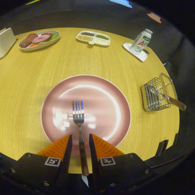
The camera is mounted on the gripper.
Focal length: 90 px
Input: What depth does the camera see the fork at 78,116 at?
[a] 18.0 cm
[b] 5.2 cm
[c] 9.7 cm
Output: a
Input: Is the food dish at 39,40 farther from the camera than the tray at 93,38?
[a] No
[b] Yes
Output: a
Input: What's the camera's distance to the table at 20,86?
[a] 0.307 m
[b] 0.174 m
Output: b
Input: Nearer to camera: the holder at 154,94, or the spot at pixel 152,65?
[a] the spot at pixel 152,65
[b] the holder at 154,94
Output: b
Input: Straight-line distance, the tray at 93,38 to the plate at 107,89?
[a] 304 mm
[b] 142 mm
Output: a
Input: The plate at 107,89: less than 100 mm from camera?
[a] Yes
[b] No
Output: b
